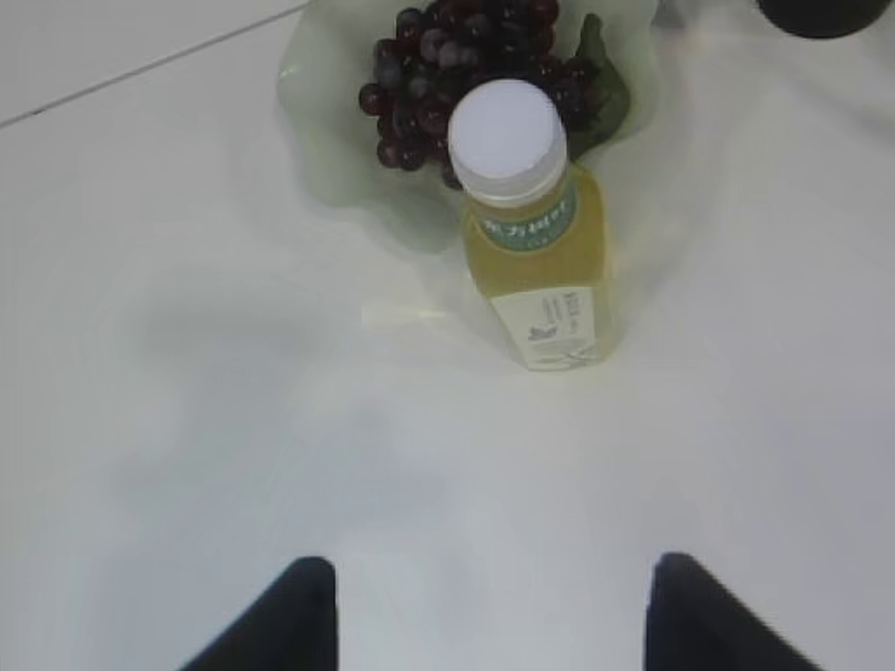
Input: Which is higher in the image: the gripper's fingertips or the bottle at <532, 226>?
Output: the bottle at <532, 226>
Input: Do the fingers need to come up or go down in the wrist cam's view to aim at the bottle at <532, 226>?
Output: up
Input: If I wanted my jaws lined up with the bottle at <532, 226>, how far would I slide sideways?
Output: right: 19 mm
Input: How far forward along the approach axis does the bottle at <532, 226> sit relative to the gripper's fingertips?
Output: 223 mm
